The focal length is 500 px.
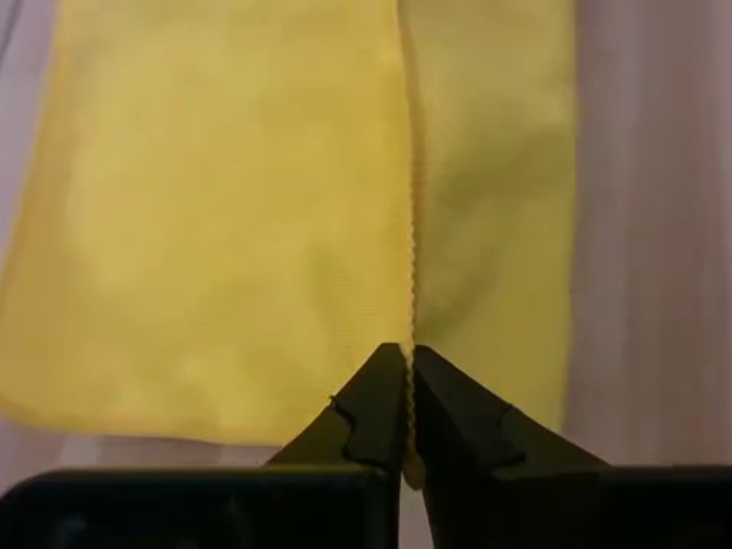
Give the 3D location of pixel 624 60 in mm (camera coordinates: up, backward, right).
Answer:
(85, -196, 102)

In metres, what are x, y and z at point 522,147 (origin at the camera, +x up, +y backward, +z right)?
(0.044, -0.171, 0.054)

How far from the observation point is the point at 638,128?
0.621 ft

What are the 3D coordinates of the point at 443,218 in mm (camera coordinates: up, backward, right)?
(18, -164, 25)

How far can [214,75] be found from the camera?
0.20 m

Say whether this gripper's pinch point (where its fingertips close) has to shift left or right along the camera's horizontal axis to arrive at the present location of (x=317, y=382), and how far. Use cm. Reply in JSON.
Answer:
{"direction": "left", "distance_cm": 2.5}

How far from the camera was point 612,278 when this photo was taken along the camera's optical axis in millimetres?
178

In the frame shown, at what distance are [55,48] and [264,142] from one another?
0.11 meters

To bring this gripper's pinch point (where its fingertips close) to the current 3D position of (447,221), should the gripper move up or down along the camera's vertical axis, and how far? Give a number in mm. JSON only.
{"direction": "up", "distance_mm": 37}

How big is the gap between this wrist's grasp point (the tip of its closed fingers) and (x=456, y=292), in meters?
0.06

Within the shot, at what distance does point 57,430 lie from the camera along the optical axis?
177 millimetres

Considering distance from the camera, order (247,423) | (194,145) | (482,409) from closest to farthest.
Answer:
(482,409), (247,423), (194,145)

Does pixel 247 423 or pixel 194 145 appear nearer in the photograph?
pixel 247 423

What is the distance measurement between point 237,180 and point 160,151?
0.03 metres

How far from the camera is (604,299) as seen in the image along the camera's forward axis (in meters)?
0.18

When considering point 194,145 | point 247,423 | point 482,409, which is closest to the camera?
point 482,409

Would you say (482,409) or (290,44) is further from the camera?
(290,44)

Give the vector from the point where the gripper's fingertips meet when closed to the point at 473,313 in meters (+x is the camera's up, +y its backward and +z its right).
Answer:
(0.007, -0.051, 0.026)

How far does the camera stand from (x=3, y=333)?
18.3 centimetres

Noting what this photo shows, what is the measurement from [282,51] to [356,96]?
38 millimetres

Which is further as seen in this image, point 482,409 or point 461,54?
point 461,54

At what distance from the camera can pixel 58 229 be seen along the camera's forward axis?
7.48 inches

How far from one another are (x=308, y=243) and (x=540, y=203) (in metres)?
0.08

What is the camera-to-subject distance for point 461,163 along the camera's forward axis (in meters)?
0.17

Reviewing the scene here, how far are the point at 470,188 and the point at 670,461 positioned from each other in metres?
0.11

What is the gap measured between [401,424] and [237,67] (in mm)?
169

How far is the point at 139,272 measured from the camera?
183 mm
